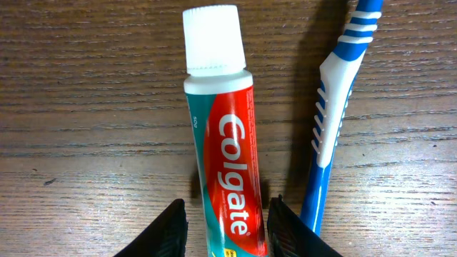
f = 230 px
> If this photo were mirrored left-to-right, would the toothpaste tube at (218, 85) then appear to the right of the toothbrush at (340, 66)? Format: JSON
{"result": "yes"}
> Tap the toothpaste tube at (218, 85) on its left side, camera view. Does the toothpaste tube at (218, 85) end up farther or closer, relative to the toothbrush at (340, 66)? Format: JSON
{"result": "closer"}
